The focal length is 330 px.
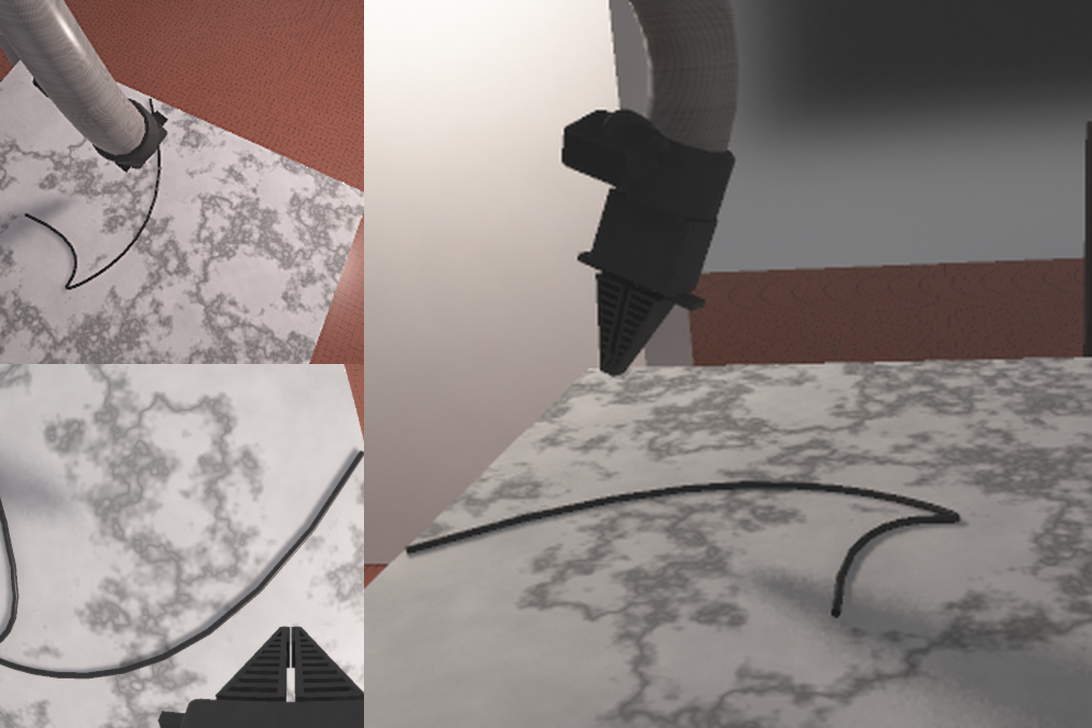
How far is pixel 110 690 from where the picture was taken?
10.13 inches

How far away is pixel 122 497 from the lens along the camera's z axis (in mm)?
240

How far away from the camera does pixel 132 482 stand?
0.784 feet

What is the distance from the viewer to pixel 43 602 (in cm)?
24.6

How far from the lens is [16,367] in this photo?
222mm

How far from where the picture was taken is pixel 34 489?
23.5cm

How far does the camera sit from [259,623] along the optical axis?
0.845 ft

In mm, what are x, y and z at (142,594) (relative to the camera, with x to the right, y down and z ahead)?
(-30, 35, 249)

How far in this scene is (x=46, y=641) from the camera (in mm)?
250

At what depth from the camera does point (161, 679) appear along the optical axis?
259 millimetres

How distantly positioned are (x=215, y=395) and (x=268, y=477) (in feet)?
0.248

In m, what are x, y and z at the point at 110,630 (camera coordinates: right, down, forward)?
(-0.058, 0.063, 0.251)

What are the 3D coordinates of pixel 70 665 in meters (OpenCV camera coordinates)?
(-0.096, 0.092, 0.253)
